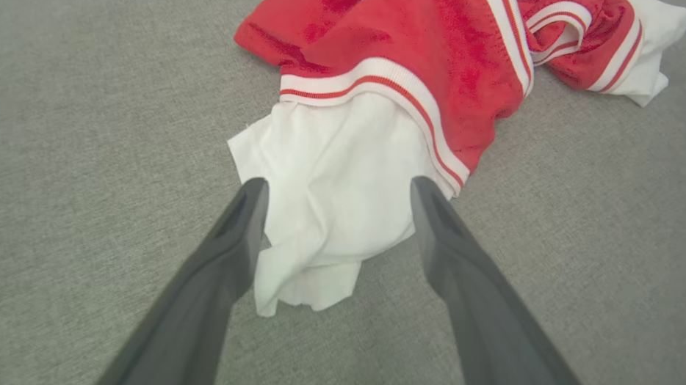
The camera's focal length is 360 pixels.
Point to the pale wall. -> This image doesn't seem to have a pale wall in it.
Where in the image can you see the garment? -> (412, 34)
